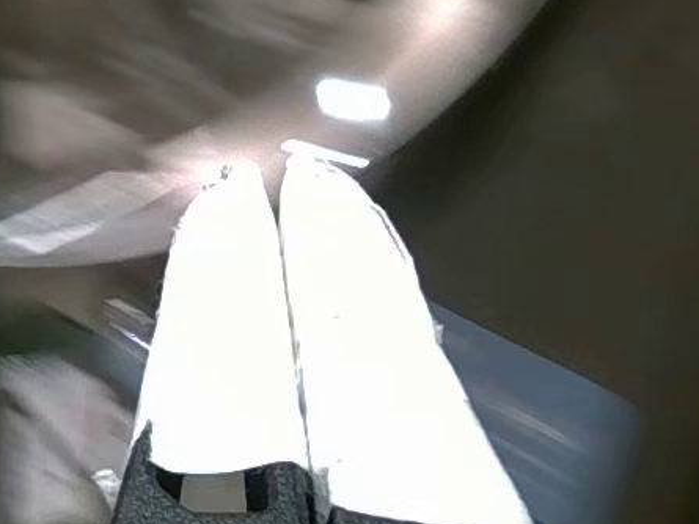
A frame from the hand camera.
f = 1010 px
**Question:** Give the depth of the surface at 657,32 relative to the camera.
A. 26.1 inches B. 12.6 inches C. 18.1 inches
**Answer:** C

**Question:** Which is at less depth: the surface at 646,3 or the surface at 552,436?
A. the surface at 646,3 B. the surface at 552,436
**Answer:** A

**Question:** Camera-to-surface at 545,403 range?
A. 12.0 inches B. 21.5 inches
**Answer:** B

